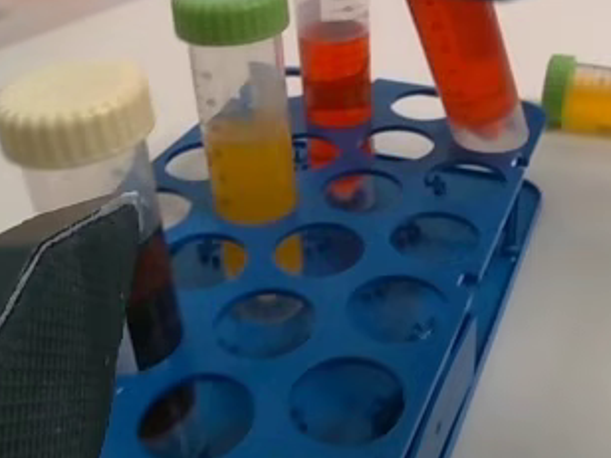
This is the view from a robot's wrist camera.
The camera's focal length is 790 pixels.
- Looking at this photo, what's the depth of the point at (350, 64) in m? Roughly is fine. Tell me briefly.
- 0.30 m from the camera.
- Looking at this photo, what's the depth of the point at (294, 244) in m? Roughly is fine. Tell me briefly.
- 0.25 m from the camera.
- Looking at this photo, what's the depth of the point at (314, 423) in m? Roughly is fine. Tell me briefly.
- 0.19 m from the camera.
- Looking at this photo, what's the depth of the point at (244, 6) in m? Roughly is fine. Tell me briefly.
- 0.22 m from the camera.
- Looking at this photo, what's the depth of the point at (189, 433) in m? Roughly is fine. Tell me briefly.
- 0.19 m from the camera.
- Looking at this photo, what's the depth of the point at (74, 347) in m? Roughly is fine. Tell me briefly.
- 0.08 m from the camera.
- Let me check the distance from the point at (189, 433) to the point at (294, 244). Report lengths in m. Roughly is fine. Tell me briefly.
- Estimated: 0.08 m.
